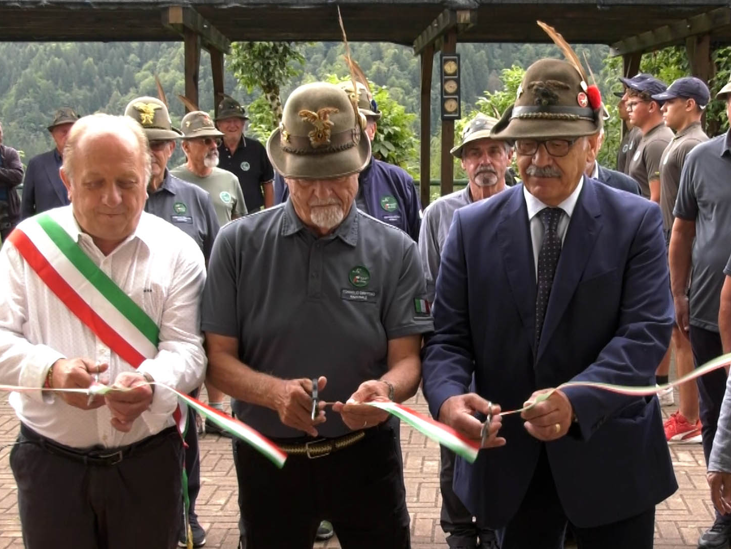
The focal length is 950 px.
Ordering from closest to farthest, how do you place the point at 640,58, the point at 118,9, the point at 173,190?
the point at 173,190 < the point at 118,9 < the point at 640,58

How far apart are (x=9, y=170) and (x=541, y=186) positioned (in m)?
9.41

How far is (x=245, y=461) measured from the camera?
3.04 m

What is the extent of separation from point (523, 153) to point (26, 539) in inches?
74.5

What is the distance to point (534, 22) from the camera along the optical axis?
1207cm

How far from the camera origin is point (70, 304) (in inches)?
109

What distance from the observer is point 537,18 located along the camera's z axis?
11573 millimetres

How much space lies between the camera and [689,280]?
5.83 metres

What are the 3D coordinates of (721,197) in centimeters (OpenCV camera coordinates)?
(194, -42, 523)

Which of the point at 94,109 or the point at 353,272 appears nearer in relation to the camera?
the point at 353,272

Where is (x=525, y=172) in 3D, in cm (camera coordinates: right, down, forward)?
(48, -31, 288)

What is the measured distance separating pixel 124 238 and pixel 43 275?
26cm

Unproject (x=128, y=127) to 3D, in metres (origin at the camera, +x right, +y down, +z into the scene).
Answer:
(-0.72, -0.45, 2.88)

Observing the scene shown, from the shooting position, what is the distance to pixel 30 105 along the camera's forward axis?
20.7 metres

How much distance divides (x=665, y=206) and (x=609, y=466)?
3989mm

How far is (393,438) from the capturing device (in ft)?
10.3

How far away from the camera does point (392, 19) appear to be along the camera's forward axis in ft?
38.5

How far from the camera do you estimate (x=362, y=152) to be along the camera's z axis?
3.07m

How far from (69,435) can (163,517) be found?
38 cm

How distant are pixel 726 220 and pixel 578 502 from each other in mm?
2905

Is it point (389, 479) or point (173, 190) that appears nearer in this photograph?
point (389, 479)

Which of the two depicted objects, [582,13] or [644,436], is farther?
[582,13]

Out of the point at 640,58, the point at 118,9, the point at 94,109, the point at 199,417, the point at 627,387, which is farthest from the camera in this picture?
the point at 94,109
